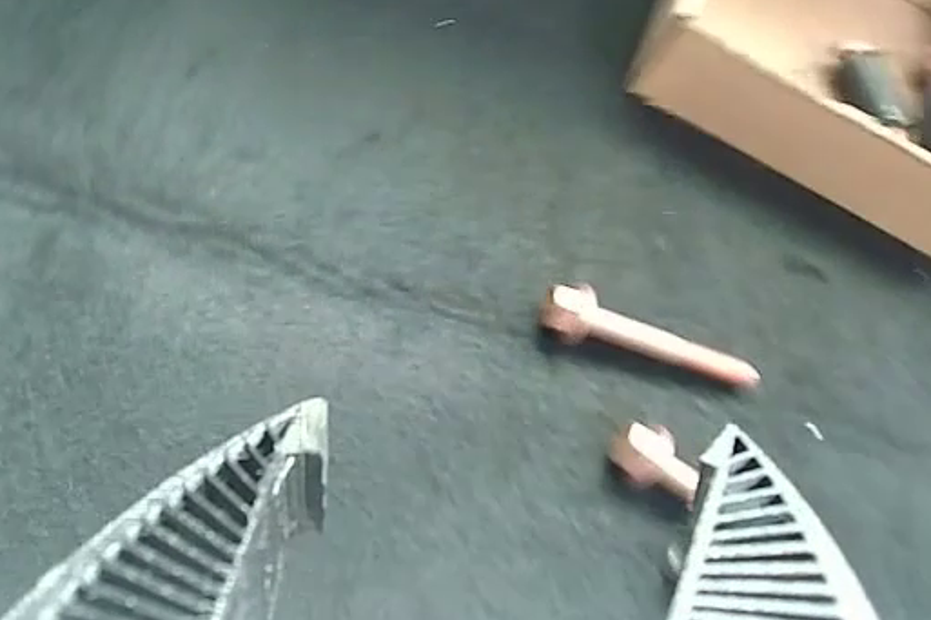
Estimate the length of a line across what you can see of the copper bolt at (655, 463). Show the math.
Actual size ≈ 1.8 cm
Edge pixels: (647, 486), (668, 432)
Size in pixels = √((668 − 647)² + (486 − 432)²) = 58 px
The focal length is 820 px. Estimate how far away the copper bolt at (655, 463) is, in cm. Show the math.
Depth = focal length × actual size ÷ size in pixels = 820 × 1.8 ÷ 58 = 25.4 cm
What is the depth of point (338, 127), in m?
0.279
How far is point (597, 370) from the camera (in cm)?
26.8
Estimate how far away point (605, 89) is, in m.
0.319
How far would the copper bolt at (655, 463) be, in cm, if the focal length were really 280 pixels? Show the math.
Depth = focal length × actual size ÷ size in pixels = 280 × 1.8 ÷ 58 = 8.7 cm
